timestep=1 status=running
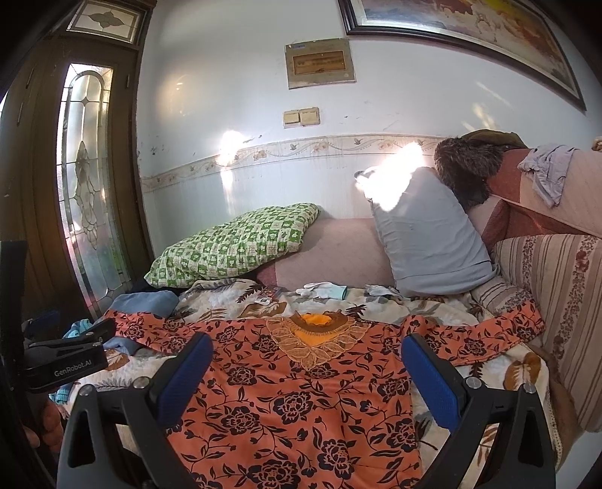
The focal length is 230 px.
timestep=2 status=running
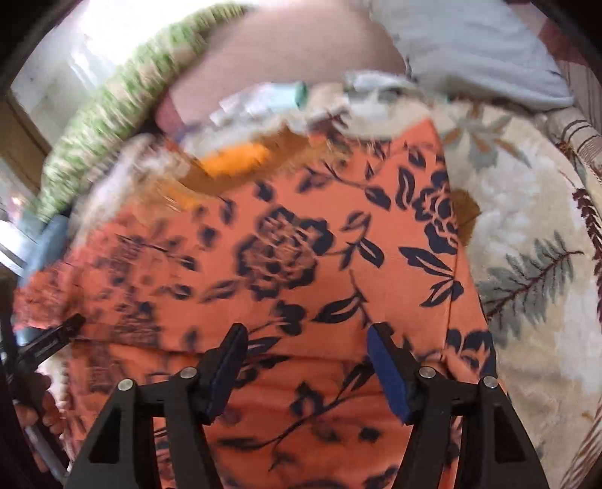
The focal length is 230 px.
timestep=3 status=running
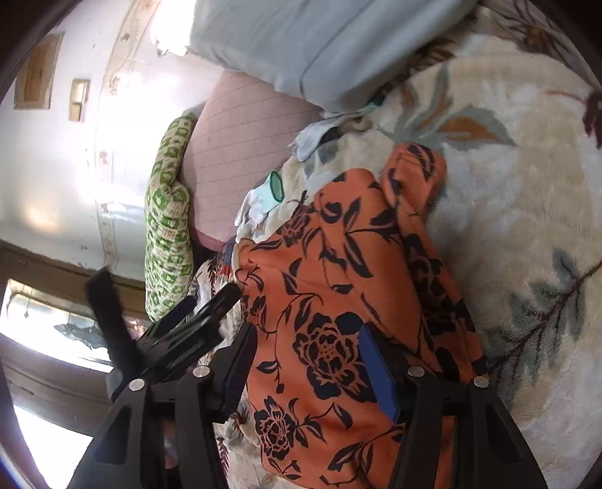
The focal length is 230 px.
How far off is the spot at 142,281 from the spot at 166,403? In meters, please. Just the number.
1.505
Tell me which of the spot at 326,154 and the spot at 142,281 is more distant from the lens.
spot at 142,281
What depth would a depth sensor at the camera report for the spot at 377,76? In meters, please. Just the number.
0.158
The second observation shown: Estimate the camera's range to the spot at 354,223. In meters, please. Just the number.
0.147
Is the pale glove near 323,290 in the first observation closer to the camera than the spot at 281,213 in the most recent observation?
No.
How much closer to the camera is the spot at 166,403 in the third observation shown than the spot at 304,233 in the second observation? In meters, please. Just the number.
0.095
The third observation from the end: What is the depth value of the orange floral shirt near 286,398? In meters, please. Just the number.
0.388
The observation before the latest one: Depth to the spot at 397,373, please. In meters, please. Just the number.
0.069
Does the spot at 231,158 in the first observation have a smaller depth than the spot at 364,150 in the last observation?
No.
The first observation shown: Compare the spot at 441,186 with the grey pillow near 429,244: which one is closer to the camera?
grey pillow near 429,244
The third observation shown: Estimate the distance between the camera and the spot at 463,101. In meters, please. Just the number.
0.128
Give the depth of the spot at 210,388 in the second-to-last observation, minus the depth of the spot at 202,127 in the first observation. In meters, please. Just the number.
-0.975
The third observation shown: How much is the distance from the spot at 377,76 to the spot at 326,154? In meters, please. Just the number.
0.135
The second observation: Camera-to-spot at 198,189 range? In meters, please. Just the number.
0.216
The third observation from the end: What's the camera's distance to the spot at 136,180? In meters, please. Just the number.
1.094
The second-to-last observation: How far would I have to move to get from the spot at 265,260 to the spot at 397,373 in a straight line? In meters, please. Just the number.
0.112
